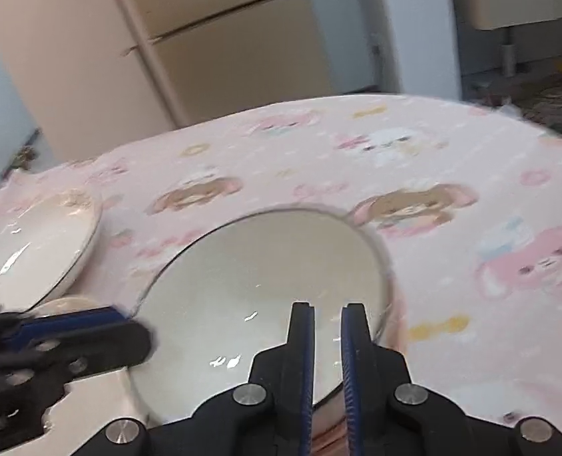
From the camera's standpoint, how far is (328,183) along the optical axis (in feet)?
1.136

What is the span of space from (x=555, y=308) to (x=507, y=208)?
0.091 m

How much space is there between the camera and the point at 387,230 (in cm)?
28.5

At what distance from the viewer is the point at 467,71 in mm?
1796

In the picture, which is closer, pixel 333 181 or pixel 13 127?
pixel 333 181

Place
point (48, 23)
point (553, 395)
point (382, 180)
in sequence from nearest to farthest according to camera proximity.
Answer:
point (553, 395) < point (382, 180) < point (48, 23)

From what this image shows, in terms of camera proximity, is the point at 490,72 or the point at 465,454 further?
the point at 490,72

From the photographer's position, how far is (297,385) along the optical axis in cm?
8.5

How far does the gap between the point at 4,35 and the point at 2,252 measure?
170.8 cm

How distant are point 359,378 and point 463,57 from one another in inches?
81.12

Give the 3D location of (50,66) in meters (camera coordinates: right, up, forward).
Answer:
(-1.105, 0.735, 1.598)

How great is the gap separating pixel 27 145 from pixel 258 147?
3.676 meters

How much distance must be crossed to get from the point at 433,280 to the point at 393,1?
1257mm

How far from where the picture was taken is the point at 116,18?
1321mm

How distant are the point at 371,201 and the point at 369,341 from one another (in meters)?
0.223

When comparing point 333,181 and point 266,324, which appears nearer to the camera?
point 266,324

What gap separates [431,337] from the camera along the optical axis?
21.6cm

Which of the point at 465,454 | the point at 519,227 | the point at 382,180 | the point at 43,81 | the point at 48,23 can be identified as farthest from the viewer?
the point at 43,81

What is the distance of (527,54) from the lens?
1702 millimetres

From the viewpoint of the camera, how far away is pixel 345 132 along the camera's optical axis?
1.301 feet

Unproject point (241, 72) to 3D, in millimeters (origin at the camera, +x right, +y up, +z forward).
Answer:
(-134, 499, 1248)

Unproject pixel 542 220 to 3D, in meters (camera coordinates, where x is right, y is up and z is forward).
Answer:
(0.182, 0.004, 0.244)

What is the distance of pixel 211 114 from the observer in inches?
52.89
